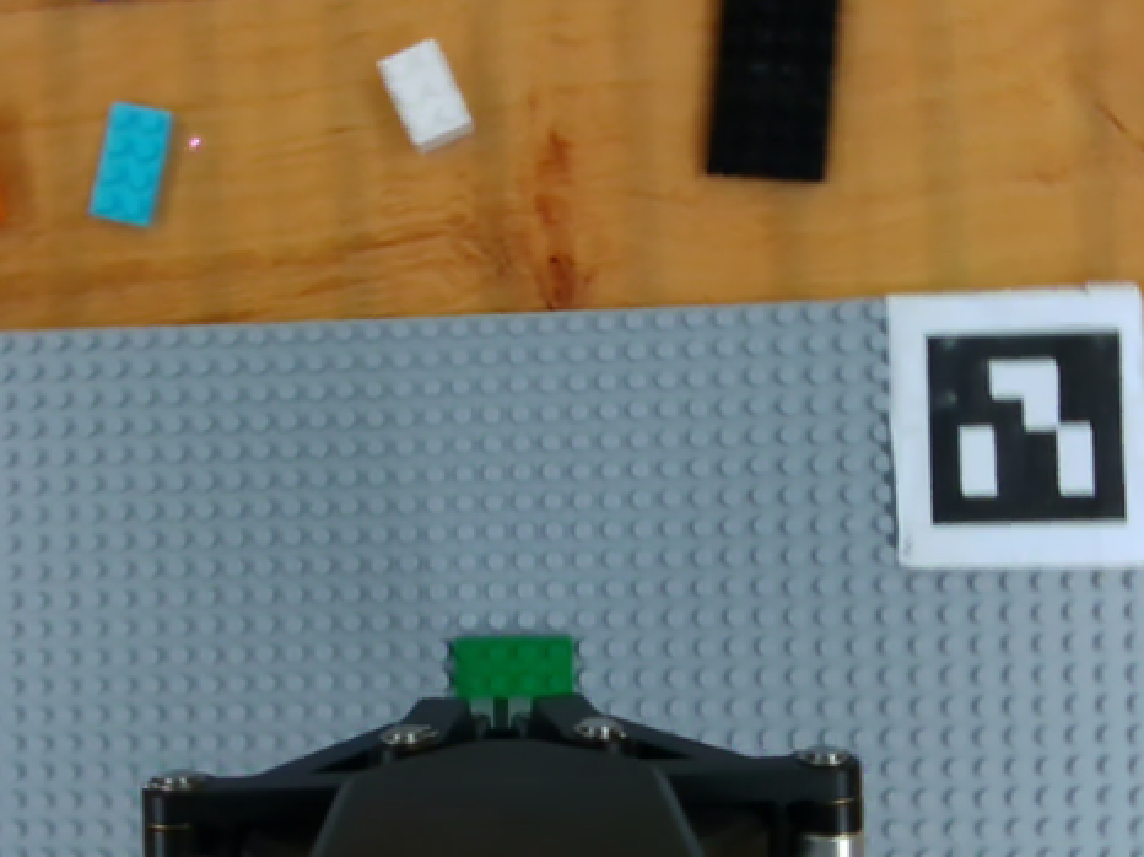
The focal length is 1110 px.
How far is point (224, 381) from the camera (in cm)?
30.1
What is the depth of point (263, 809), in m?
0.125
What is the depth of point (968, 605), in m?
0.288
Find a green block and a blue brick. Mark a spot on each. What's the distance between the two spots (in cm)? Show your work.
Green block: pixel (504, 664), depth ≈ 29.1 cm
Blue brick: pixel (133, 160), depth ≈ 30.0 cm
Offset across the image ≈ 16.7 cm
Depth offset = 30.0 - 29.1 = 0.9 cm
Distance = √(offset across the image² + depth offset²) = √(16.7² + 0.9²) = 16.7 cm
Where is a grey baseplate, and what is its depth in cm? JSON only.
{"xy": [290, 499], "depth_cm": 29.9}
